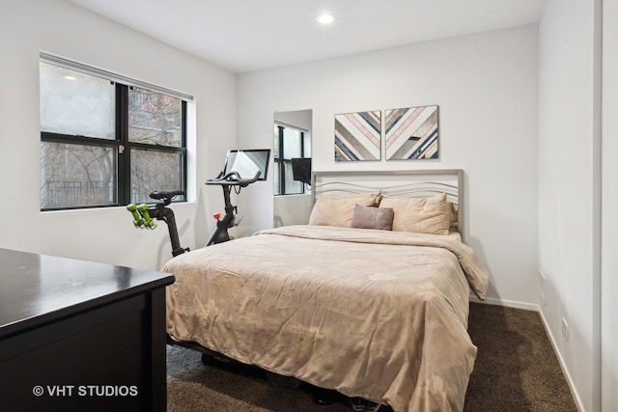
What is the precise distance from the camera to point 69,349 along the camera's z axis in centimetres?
72

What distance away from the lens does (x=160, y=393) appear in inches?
35.1

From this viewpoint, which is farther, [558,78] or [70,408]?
[558,78]

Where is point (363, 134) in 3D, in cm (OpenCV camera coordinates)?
(60, -78, 393)

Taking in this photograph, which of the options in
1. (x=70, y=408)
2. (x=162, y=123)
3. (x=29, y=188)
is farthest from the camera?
(x=162, y=123)

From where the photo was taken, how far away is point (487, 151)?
3.41 m

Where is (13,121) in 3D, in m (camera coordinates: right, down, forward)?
(-2.07, -0.59, 2.52)

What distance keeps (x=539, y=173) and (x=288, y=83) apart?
2850 mm

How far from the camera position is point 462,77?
11.5 feet

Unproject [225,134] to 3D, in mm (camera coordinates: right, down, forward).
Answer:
(-1060, -907, 4570)

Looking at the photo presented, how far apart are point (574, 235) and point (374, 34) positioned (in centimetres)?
250

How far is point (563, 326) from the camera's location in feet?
7.06

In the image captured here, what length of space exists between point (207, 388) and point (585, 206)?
7.05 ft

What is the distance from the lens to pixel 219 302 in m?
2.00

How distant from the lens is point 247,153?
4152mm

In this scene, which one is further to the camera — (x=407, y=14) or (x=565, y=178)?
(x=407, y=14)

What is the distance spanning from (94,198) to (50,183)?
373 millimetres

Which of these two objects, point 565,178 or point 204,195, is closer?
point 565,178

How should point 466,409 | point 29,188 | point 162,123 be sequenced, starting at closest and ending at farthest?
point 466,409 → point 29,188 → point 162,123

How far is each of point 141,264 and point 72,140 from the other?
4.13ft

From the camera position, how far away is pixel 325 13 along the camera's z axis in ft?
10.1

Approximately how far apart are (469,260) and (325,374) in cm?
145

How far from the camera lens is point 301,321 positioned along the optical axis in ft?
5.77
